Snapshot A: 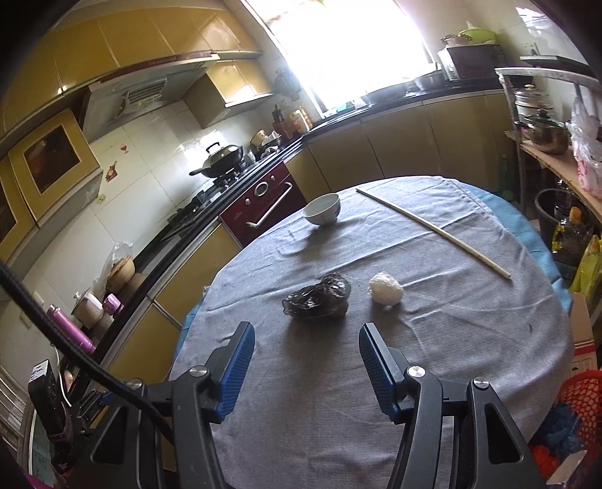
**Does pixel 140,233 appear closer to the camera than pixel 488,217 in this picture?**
no

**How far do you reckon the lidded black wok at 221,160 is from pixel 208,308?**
about 927 mm

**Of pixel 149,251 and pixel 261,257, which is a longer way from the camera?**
pixel 149,251

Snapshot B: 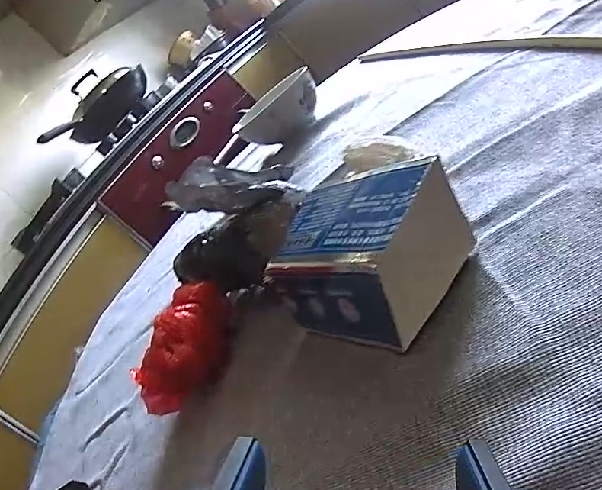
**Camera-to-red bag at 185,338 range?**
about 259 mm

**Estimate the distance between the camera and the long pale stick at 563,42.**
about 257 mm

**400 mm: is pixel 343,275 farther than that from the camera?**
no

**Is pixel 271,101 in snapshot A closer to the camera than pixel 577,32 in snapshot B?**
no

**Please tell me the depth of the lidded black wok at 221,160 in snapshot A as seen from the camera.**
about 1223 mm

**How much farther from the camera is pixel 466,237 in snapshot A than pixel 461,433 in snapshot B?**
215 mm

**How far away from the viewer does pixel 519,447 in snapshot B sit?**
about 111 mm

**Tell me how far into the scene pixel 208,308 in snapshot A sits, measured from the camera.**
about 610 mm

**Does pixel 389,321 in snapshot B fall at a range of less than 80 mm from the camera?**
no

